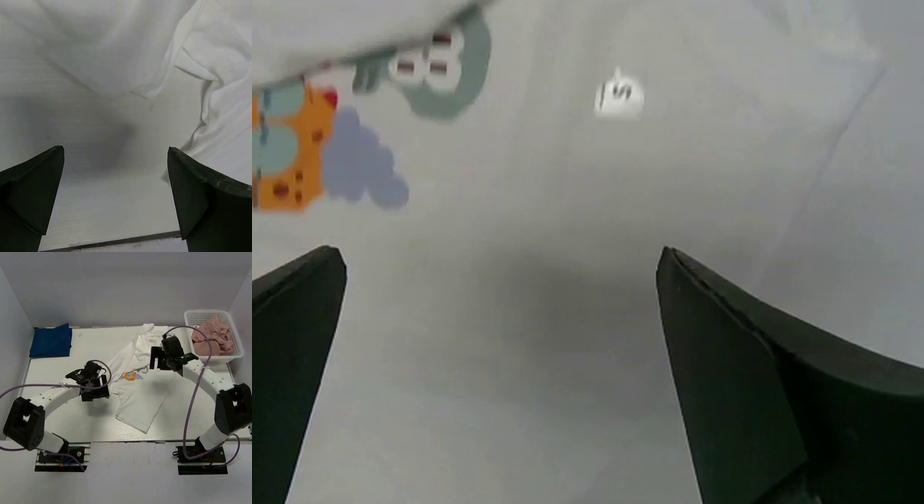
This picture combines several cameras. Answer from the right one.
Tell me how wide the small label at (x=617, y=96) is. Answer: about 1.9 cm
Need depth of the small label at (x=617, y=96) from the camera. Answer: about 24.2 cm
